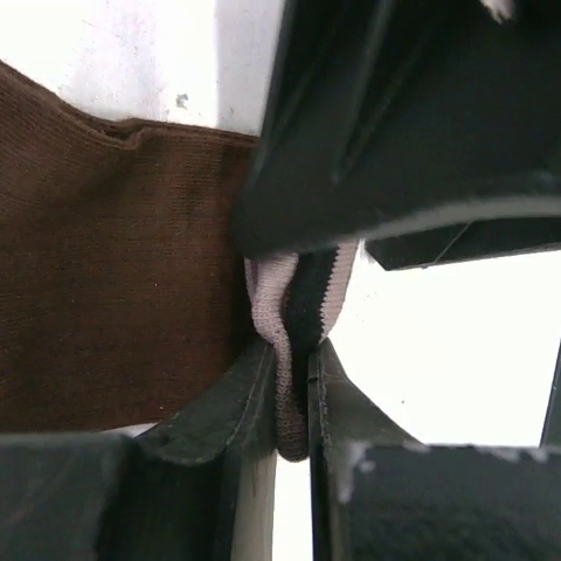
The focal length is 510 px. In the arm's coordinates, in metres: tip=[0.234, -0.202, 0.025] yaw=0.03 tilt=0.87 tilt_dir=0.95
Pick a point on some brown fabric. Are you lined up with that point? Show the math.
Brown fabric: at (35, 309)
Spot straight below the gripper: (273, 333)
Error right in the image: about -0.064 m
Error up in the image: about 0.018 m
Image right, in the arm's axes = (cos(yaw), sin(yaw)) = (cos(0.03), sin(0.03)) = (1.000, 0.030)
Image up, in the arm's axes = (-sin(yaw), cos(yaw)) = (-0.030, 1.000)
Move = error right * image right + error up * image up = -0.064 * (1.000, 0.030) + 0.018 * (-0.030, 1.000) = (-0.065, 0.016) m
Goal = tip + move = (0.234, -0.202) + (-0.065, 0.016) = (0.169, -0.186) m
Distance to move = sqrt((-0.065)^2 + 0.016^2) = 0.067 m
Lined up (within 0.02 m)? 0.067 >= 0.02, so no
